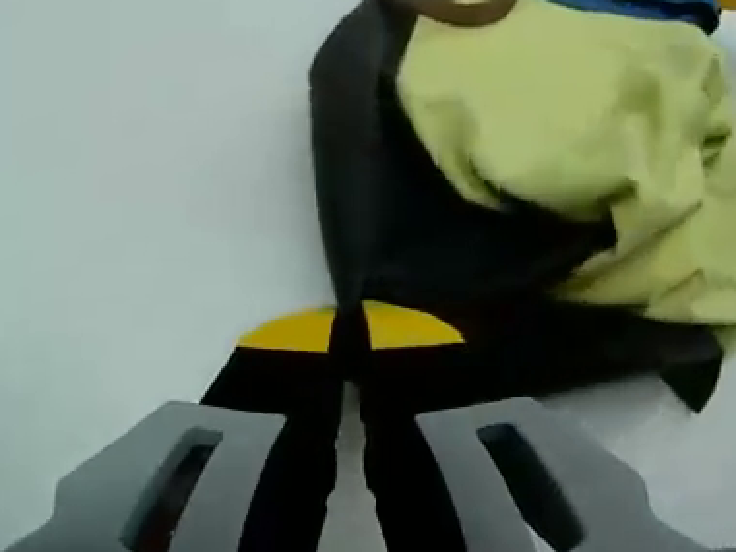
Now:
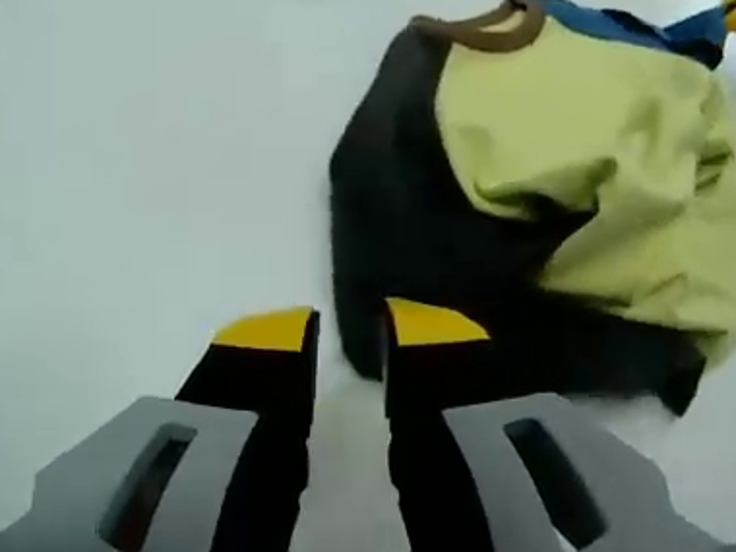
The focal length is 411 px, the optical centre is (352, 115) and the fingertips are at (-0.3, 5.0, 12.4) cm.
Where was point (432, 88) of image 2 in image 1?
[396, 64]
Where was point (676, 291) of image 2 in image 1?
[694, 288]
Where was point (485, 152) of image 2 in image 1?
[468, 136]
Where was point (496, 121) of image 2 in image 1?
[473, 99]
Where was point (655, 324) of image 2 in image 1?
[673, 321]
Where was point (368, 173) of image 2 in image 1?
[339, 162]
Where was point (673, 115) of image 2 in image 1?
[674, 96]
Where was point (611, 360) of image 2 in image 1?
[628, 357]
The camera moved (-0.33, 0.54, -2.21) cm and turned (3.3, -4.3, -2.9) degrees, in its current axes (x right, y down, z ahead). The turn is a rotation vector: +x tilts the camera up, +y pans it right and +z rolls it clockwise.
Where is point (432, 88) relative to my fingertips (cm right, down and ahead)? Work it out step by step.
Same point in image 1: (396, 64)
Lens distortion: small
Corrected for the turn = (396, 64) rotated by (-3.3, 4.3, 2.9) degrees = (429, 91)
Disparity in x = 429 − 432 = -3 px, too small to triangulate
Estimated depth ≈ 25.3 cm
Right of the camera = (x − centre x) × depth ÷ focal length = (432 − 352) × 25.3 ÷ 411 = 4.9 cm
Down from the camera = (y − centre y) × depth ÷ focal length = (88 − 115) × 25.3 ÷ 411 = -1.7 cm
Offset = (right, down, depth) − fingertips = (4.9, -1.7, 25.3) − (-0.3, 5.0, 12.4) = (5.2, -6.7, 12.9) cm
Would closing now pinch that exact spot? no
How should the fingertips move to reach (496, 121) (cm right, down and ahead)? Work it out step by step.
Same point in image 1: (473, 99)
Lens distortion: too large to triangulate
Estimated depth ≈ 24.1 cm
Right of the camera ≈ 8.9 cm
Down from the camera ≈ 0.3 cm
Offset = (right, down, depth) − fingertips = (8.9, 0.3, 24.1) − (-0.3, 5.0, 12.4) = (9.2, -4.7, 11.7) cm
Would closing now pinch that exact spot? no
